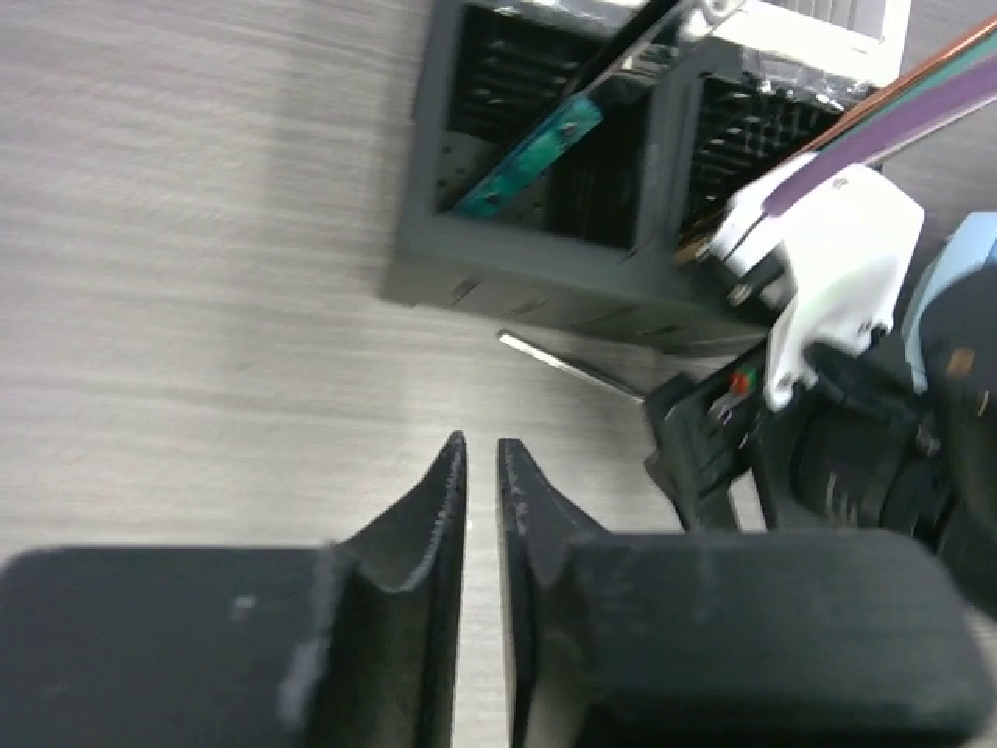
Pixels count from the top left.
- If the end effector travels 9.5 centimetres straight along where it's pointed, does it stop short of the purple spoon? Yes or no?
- no
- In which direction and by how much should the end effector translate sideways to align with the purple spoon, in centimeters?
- right: 12.6 centimetres
